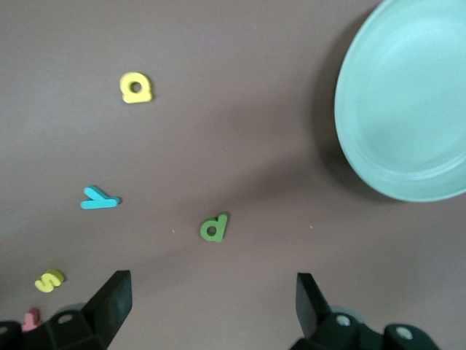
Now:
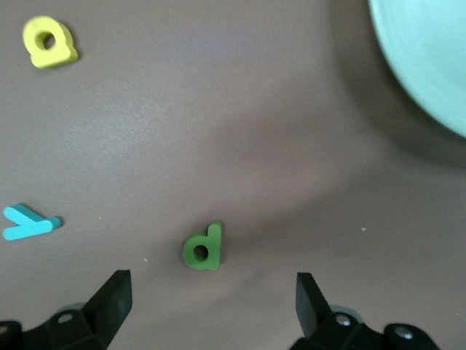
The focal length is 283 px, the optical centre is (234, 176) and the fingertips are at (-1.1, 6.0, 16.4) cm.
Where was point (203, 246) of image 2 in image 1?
[214, 227]
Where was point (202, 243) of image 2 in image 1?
[213, 225]
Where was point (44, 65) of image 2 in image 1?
[132, 102]
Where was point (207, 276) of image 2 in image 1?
[213, 245]
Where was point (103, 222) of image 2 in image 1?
[149, 204]
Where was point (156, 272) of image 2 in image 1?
[180, 240]
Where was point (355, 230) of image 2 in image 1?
[306, 227]
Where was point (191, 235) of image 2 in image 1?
[207, 218]
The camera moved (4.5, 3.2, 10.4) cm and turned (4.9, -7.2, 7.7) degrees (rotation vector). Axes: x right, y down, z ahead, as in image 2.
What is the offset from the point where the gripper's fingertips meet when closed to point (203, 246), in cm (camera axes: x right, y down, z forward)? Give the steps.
Match in image 1: (214, 227)
Lens distortion: small
Without the rotation = (214, 227) rotated by (-4.9, 7.2, -7.7) degrees = (258, 252)
Disparity in x = 258 − 203 = 55 px
Pixels from centre = 258 − 234 = 24 px
Depth = (focal length × move right − pixels from centre × move ahead) ÷ disparity = (283 × 4.5 − 24 × 10.4) ÷ 55 = (1273.5 − 249.6) ÷ 55 = 1023.9 ÷ 55 = 18.6 cm
Right of the camera = (x − centre x) × depth ÷ focal length = (203 − 234) × 18.6 ÷ 283 = -2.0 cm
Down from the camera = (y − centre y) × depth ÷ focal length = (246 − 176) × 18.6 ÷ 283 = 4.6 cm
Offset = (right, down, depth) − fingertips = (-2.0, 4.6, 18.6) − (-1.1, 6.0, 16.4) = (-0.9, -1.4, 2.2) cm
Would closing now pinch that exact spot? no
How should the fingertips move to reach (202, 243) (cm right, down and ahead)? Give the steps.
Match in image 1: (213, 225)
Lens distortion: small
Without the rotation = (213, 225) rotated by (-4.9, 7.2, -7.7) degrees = (257, 250)
Disparity in x = 257 − 202 = 55 px
Pixels from centre = 257 − 234 = 23 px
Depth = (focal length × move right − pixels from centre × move ahead) ÷ disparity = (283 × 4.5 − 23 × 10.4) ÷ 55 = (1273.5 − 239.2) ÷ 55 = 1034.3 ÷ 55 = 18.8 cm
Right of the camera = (x − centre x) × depth ÷ focal length = (202 − 234) × 18.8 ÷ 283 = -2.1 cm
Down from the camera = (y − centre y) × depth ÷ focal length = (243 − 176) × 18.8 ÷ 283 = 4.5 cm
Offset = (right, down, depth) − fingertips = (-2.1, 4.5, 18.8) − (-1.1, 6.0, 16.4) = (-1.0, -1.5, 2.4) cm
Would closing now pinch that exact spot? no
